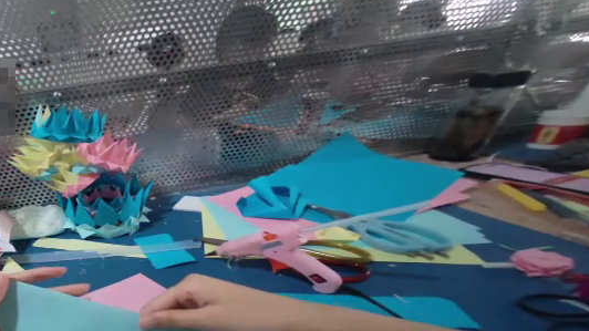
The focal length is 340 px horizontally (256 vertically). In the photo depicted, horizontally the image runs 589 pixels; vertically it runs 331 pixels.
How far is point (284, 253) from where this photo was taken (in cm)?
42.0

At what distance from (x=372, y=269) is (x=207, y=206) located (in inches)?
10.04

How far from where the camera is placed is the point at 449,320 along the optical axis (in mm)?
420

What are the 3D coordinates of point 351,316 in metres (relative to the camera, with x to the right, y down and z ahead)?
(0.043, 0.134, 0.270)

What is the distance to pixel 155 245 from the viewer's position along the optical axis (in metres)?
0.472

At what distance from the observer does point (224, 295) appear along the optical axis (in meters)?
0.266

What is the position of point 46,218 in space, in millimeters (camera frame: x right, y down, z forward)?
(-343, 87, 455)

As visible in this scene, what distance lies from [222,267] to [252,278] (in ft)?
0.130

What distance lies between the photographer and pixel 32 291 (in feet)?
0.647

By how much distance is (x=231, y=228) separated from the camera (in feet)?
1.796

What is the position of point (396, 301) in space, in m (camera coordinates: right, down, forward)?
(0.103, 0.185, 0.436)

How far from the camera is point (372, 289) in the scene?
1.475 ft

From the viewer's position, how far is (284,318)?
26.3cm

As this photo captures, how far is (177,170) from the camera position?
75.8cm

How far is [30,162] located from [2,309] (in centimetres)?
32.5
